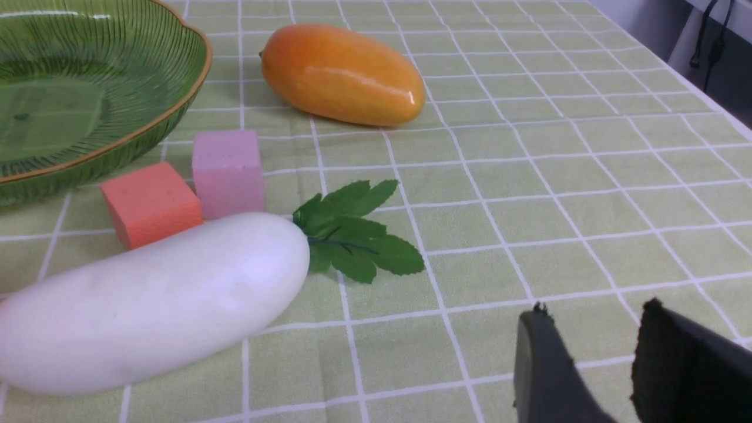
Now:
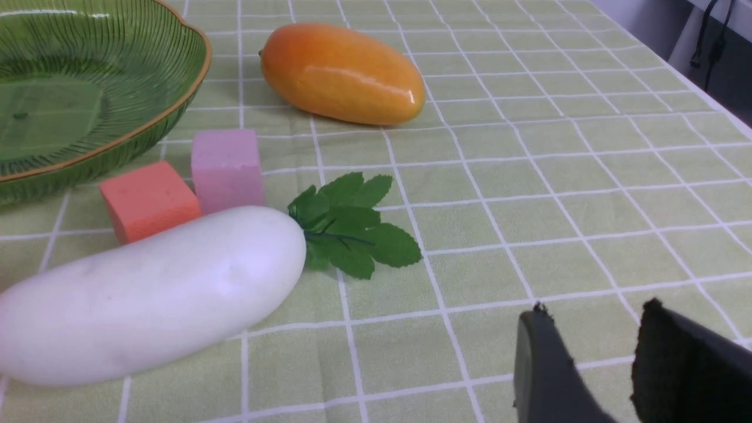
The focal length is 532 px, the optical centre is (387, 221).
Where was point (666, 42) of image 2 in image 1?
[665, 42]
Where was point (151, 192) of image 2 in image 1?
[152, 193]
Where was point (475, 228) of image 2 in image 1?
[475, 229]
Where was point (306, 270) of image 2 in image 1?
[308, 275]
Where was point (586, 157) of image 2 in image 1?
[586, 157]
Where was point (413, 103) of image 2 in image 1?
[413, 104]
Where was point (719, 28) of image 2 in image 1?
[719, 29]
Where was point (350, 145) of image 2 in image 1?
[350, 146]
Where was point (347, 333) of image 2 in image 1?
[347, 334]
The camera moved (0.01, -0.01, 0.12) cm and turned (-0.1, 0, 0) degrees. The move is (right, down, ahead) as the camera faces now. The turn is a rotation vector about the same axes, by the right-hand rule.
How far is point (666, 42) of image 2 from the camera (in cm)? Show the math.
Match in image 1: (665, 42)
Lens distortion: small
With the camera's turn undone = (665, 42) rotated by (0.1, 0, 0) degrees = (665, 41)
Shift in x = 665 − 666 = -1 px, too small to triangulate
Depth ≈ 84.1 cm
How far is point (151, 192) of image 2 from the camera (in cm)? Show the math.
Match in image 1: (152, 193)
Lens distortion: small
With the camera's turn undone = (152, 193) rotated by (0.1, 0, 0) degrees = (152, 192)
Shift in x = 152 − 151 = 1 px, too small to triangulate
Depth ≈ 26.0 cm
